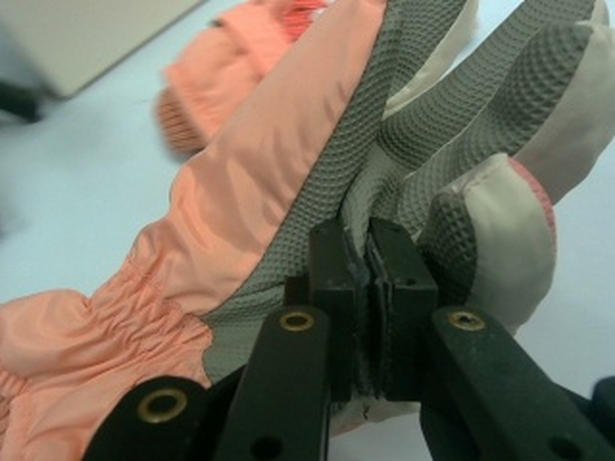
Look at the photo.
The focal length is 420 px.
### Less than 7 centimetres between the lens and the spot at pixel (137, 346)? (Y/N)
N.

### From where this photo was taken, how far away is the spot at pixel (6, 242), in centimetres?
25.2 centimetres.

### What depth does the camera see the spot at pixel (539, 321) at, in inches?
6.9 inches.

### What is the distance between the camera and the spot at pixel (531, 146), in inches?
3.3 inches.

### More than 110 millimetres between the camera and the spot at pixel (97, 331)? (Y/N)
Y.

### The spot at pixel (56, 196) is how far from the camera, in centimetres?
26.3 centimetres.

